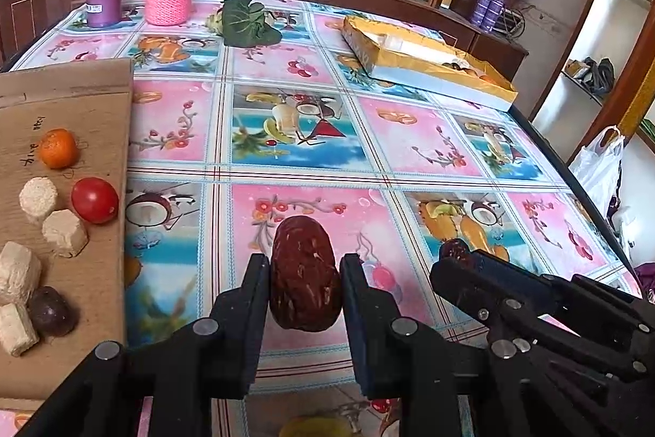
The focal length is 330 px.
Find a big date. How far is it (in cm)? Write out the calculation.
Position in the image: (305, 273)
Opposite edges: (270, 274), (339, 274)
Size in pixels = 339 - 270 = 69 px
True size ≈ 2.3 cm
Distance = focal length · true size / size in pixels = 330 · 2.3 / 69 = 11.0 cm
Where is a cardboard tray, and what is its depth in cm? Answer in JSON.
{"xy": [55, 94], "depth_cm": 26.0}
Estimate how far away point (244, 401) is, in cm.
13.4
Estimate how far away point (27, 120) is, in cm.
23.0
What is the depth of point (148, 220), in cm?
20.1
